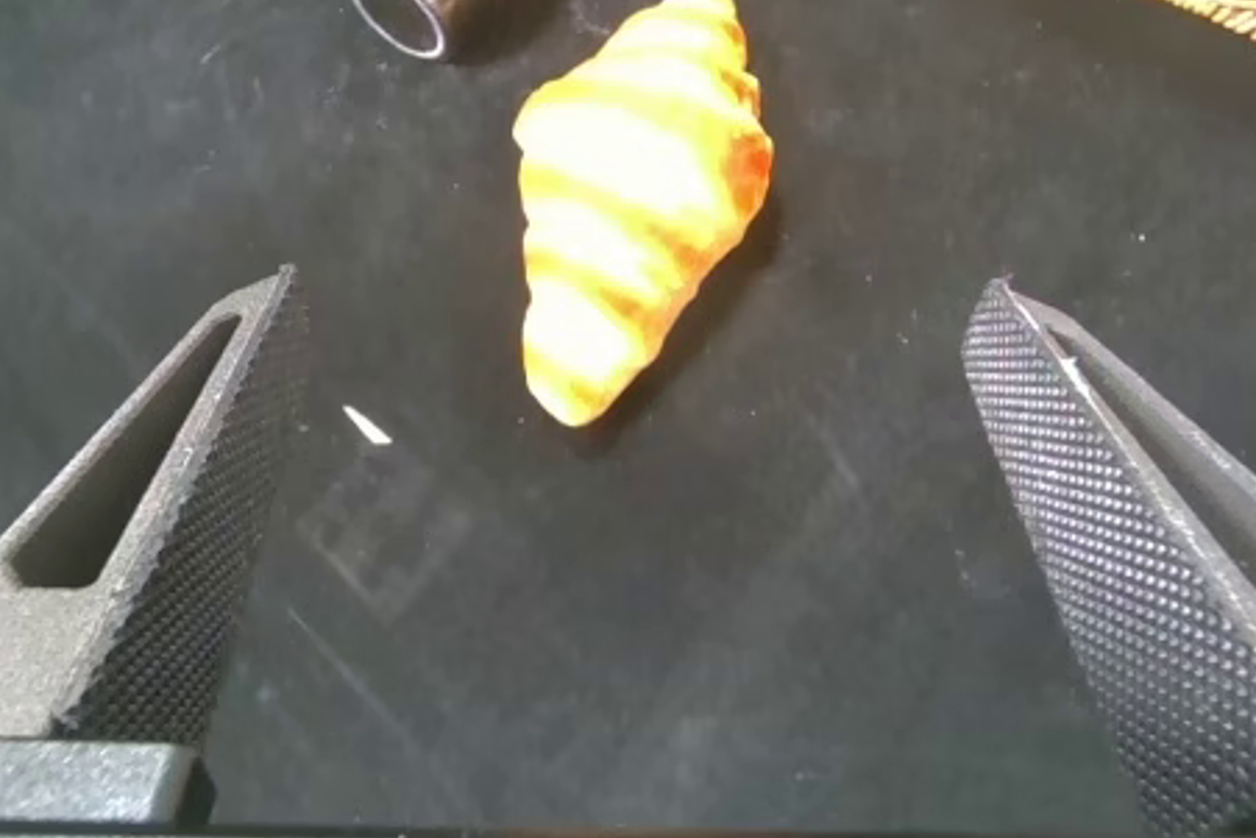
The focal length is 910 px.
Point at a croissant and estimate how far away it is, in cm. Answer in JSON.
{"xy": [633, 204], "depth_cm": 27.1}
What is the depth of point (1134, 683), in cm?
8.7
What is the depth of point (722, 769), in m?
0.26
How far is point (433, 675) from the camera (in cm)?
29.0
